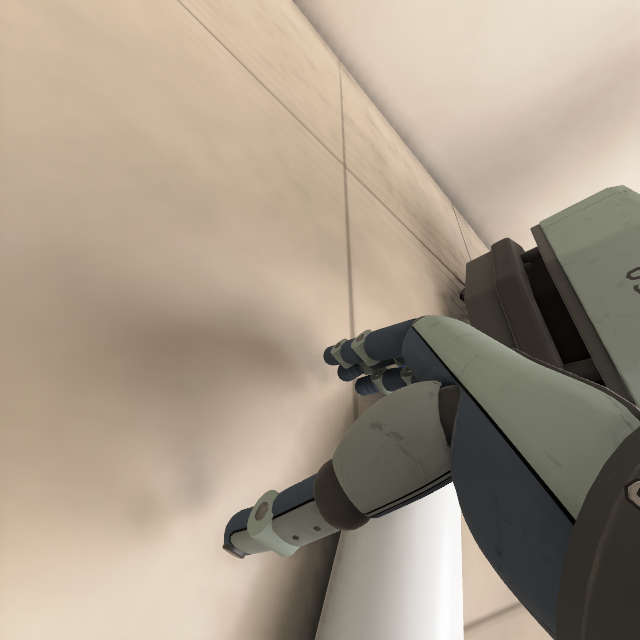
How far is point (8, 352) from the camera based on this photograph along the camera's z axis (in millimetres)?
109

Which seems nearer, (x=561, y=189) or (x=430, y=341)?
(x=430, y=341)

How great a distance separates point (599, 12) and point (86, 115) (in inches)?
32.13

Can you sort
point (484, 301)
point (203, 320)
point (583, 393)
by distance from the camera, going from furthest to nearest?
point (484, 301) > point (203, 320) > point (583, 393)

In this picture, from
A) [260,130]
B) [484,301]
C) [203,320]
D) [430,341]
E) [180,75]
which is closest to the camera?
[430,341]

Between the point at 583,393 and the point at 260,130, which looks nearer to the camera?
the point at 583,393

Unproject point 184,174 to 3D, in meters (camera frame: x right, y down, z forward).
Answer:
(-0.088, -0.094, 0.199)

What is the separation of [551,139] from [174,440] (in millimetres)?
943

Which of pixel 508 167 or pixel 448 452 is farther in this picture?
pixel 508 167

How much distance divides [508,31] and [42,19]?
2.328 feet

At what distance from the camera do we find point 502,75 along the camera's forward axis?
0.601m

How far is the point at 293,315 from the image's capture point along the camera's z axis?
220 mm

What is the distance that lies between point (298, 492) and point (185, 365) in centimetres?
8.9

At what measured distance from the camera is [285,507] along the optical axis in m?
0.092

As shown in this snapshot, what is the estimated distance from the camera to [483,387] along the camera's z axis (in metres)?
0.069

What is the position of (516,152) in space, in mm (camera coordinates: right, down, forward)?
(466, -397, 727)

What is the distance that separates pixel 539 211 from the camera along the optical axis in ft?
2.837

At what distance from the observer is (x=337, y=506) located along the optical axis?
0.081m

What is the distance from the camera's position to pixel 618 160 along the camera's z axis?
2.423ft

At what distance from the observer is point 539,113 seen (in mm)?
656

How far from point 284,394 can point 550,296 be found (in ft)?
1.209

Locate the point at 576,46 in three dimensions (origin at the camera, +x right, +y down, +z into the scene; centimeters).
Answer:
(47.1, -50.2, 56.2)

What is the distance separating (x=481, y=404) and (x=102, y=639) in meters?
0.138
